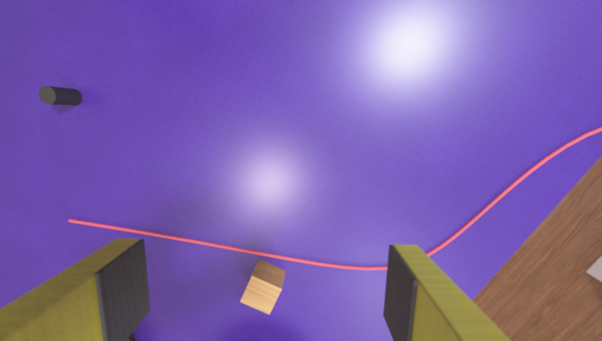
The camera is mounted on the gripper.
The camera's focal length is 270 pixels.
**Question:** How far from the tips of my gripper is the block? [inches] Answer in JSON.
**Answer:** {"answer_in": 7.8}

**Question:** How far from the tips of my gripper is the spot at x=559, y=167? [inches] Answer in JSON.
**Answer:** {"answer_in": 12.1}

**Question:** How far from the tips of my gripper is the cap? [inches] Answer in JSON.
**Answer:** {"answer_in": 11.0}

